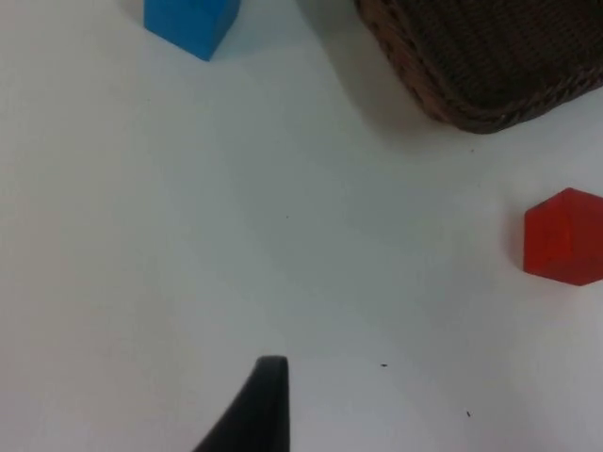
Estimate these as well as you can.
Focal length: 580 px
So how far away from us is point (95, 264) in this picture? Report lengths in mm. The camera is 342mm from point (95, 264).
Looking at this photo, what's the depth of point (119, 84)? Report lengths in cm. It's 38.1cm away.
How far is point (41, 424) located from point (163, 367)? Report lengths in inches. I get 2.7in.
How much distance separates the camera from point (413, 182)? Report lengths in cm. 41.9cm.
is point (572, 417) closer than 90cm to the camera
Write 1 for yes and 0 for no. 1
